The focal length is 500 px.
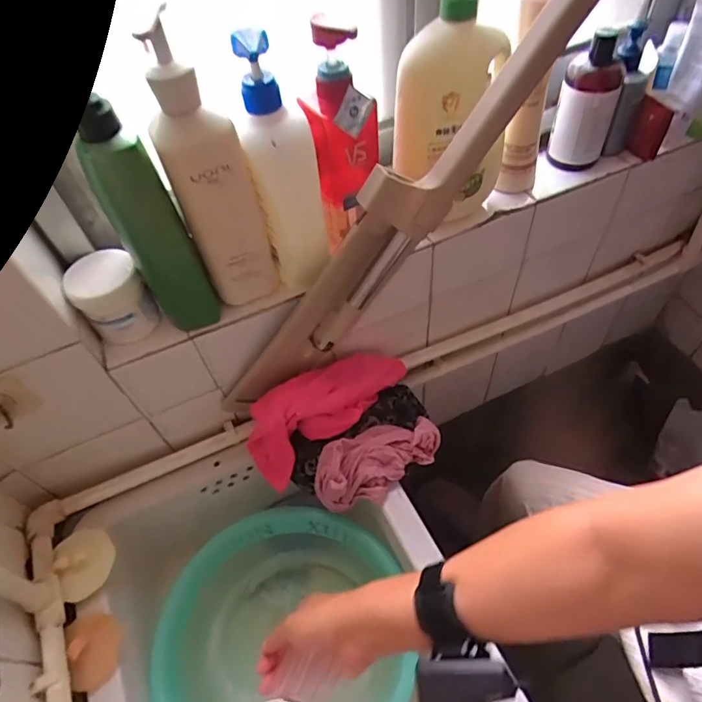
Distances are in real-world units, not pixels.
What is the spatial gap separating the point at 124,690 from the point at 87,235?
1.565 feet

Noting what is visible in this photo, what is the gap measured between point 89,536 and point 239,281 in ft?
1.16

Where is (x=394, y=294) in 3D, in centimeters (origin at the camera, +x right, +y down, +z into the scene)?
(5.7, -7.3, 65.5)

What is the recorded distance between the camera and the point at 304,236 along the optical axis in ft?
1.73

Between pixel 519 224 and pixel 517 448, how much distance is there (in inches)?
26.50

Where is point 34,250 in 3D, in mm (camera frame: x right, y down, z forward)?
(-296, -94, 481)

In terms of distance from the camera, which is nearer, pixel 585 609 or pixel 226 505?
pixel 585 609

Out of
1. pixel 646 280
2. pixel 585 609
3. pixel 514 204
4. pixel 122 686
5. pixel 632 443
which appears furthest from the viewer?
pixel 632 443

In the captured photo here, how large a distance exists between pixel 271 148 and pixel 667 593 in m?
0.45

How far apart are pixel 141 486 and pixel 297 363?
0.27 metres

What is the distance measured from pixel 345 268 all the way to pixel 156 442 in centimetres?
34.8

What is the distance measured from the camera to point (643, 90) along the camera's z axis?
59.1cm

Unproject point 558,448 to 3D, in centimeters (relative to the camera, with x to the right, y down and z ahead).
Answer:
(47.8, 22.4, 114.0)

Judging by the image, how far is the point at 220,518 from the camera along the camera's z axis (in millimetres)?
722

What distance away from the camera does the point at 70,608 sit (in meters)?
0.56

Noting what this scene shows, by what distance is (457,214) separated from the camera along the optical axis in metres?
0.65

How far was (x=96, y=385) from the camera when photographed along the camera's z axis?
54.3cm

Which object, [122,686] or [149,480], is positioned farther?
[149,480]

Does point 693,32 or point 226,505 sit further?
point 226,505

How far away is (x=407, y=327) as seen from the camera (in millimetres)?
715

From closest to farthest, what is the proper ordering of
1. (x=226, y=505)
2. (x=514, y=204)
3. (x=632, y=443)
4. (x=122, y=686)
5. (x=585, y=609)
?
(x=585, y=609) < (x=122, y=686) < (x=514, y=204) < (x=226, y=505) < (x=632, y=443)

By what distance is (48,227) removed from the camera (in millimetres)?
493

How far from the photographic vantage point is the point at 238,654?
673mm
